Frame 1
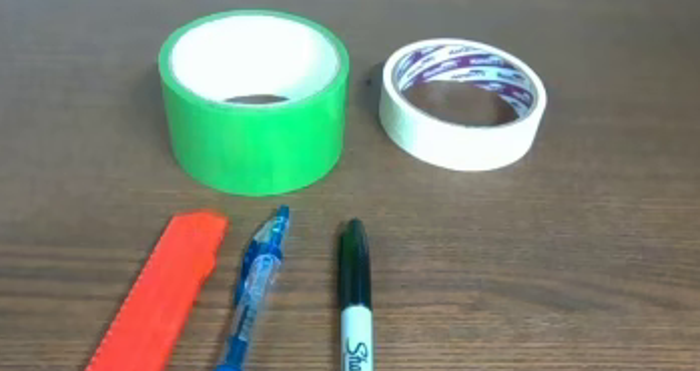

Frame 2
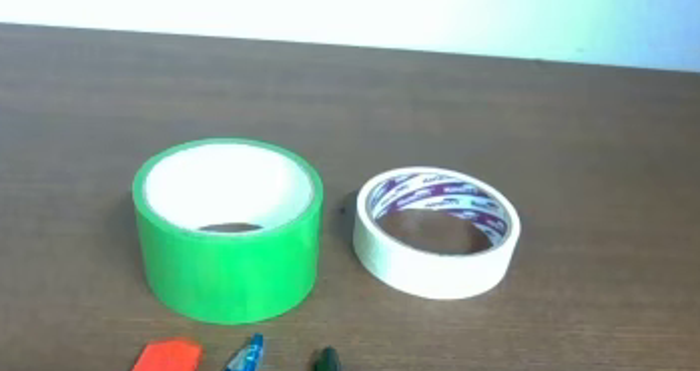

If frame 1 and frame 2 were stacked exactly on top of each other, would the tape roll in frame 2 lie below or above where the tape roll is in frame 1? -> below
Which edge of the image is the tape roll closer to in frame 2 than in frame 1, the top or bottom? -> bottom
